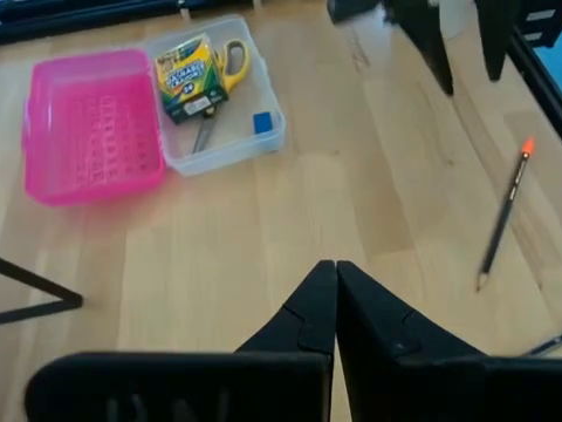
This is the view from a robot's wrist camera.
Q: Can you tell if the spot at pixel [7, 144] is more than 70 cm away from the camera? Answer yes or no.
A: No
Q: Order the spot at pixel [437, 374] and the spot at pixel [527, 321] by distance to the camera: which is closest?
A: The spot at pixel [437, 374], I think.
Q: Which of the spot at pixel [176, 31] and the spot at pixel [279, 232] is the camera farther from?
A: The spot at pixel [176, 31], it's more distant.
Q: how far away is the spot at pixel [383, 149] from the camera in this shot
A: 41.2 cm, roughly.
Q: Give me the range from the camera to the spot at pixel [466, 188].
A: Maybe 37.5 cm.
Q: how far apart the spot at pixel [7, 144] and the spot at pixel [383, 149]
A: Around 45.9 cm.
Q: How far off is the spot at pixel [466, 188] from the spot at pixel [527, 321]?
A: The distance is about 13.7 cm.
